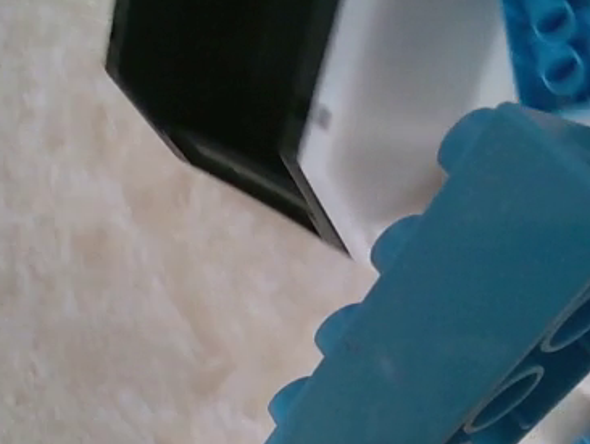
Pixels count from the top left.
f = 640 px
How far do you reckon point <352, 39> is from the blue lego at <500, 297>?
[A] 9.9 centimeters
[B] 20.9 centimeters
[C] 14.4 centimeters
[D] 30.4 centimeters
C
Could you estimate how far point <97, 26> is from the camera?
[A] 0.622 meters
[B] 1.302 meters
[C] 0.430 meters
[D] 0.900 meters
C
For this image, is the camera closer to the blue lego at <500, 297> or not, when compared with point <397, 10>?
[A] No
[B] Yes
B
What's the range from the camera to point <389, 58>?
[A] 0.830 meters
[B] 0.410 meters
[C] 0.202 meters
C
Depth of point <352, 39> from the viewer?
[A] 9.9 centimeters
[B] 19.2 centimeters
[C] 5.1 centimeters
B
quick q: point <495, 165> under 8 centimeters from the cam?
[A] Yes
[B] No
A
